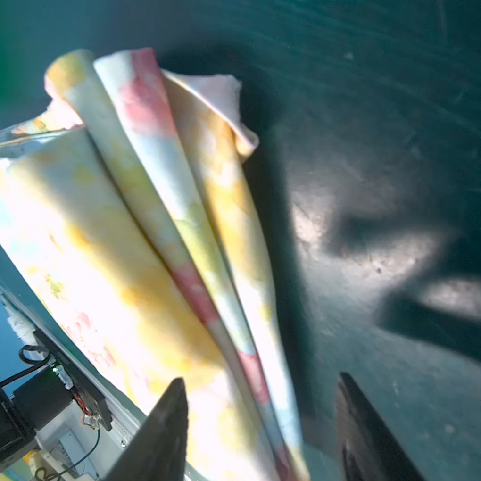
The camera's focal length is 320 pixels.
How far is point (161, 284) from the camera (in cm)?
10.0
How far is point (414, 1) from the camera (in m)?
0.064
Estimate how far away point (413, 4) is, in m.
0.064
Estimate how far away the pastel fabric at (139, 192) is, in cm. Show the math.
Actual span ~ 13.4 cm
Endpoints: (50, 66), (297, 414)
Span in pixels = sqrt((297 - 50)**2 + (414 - 66)**2) = 427 px
Depth = focal length * actual span / span in pixels = 320 * 13.4 / 427 = 10.0 cm
